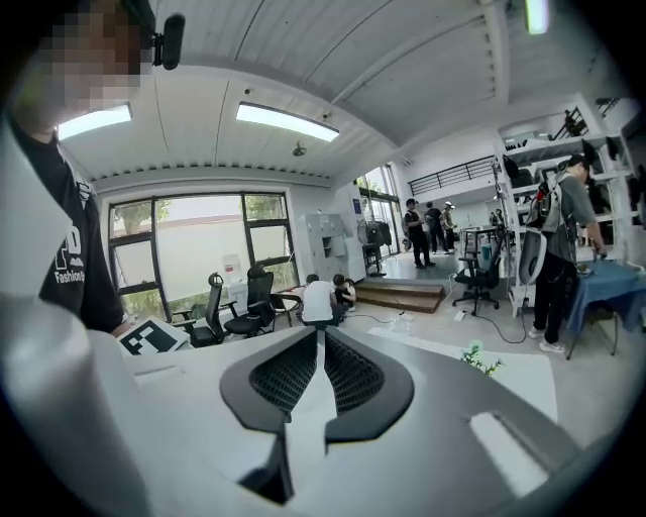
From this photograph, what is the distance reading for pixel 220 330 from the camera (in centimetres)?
137.0

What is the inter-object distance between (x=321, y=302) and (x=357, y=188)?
385.0 cm

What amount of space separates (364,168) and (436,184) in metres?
4.54

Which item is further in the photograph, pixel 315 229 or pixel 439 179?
pixel 439 179

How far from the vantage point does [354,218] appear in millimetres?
4273

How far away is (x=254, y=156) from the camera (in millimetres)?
2175

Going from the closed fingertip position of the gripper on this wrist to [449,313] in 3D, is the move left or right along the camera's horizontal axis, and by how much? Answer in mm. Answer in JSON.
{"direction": "right", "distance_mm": 1678}

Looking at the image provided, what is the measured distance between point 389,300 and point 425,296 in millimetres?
602

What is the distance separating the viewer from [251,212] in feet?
9.36

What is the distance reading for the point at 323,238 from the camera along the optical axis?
3082 mm

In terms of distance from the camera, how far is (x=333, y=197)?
12.565 ft

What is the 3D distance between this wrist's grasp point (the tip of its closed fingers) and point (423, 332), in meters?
1.98

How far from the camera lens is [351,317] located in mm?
2302

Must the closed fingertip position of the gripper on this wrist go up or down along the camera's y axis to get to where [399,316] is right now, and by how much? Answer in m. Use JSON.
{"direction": "down", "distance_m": 0.869}

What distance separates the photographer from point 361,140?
2260 millimetres

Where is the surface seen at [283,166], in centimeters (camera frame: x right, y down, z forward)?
(-82.9, -170.7, 270.9)

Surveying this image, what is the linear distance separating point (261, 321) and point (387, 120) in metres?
3.26

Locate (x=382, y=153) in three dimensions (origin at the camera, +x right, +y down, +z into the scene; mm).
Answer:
(1067, -1849, 2461)

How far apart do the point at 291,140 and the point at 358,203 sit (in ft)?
9.48

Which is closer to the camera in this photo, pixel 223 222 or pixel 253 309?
pixel 253 309

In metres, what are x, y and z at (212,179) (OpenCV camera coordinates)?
(-1.962, -1.277, 2.139)

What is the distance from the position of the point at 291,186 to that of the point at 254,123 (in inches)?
64.66

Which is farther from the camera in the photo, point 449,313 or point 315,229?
point 315,229

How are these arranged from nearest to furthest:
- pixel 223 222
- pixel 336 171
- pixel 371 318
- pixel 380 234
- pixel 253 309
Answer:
pixel 253 309
pixel 371 318
pixel 223 222
pixel 336 171
pixel 380 234

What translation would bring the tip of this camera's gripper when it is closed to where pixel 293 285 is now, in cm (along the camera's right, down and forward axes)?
(-71.3, 68.6, 323.3)

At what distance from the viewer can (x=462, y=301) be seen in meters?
1.75

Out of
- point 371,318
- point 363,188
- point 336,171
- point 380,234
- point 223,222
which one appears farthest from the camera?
point 363,188
